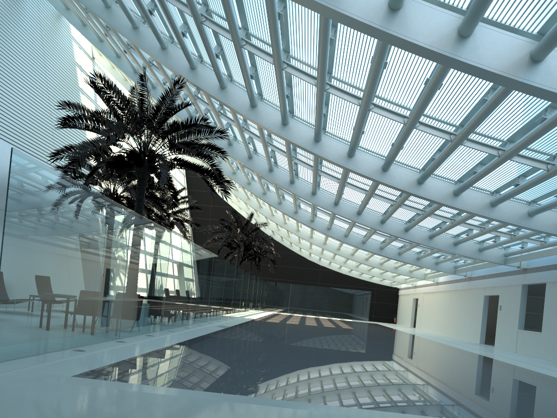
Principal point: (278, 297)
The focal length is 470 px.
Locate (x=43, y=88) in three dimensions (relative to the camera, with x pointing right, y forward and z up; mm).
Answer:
(-9697, 19592, 8624)

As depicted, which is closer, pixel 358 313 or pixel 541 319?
pixel 541 319

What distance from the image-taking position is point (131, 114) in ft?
41.1

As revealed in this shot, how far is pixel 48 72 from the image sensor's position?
66.1 ft

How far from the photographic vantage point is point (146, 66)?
1583 centimetres

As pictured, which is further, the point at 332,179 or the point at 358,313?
the point at 358,313

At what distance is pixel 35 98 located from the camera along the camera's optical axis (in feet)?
61.9

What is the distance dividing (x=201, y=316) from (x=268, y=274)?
26.5 m

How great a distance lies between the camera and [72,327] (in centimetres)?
769

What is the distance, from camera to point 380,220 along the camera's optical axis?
18212 mm

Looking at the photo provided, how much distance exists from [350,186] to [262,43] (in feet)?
21.4

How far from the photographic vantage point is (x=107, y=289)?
8902mm

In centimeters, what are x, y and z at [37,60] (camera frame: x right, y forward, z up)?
(-985, 1936, 965)

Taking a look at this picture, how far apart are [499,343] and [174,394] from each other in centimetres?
1791

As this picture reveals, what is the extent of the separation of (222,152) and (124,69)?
8515mm

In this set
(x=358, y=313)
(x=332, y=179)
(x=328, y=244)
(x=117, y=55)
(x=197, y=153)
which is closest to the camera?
(x=197, y=153)

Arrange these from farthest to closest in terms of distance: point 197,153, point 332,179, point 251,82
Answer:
point 332,179
point 197,153
point 251,82

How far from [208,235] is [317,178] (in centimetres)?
2877

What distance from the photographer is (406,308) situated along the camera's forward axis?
38.9m

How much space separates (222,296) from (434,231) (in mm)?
9206

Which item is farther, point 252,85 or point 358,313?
point 358,313

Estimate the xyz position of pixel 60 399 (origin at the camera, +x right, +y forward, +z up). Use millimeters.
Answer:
(-2031, 4421, -950)

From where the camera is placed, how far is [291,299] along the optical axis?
41.9 m
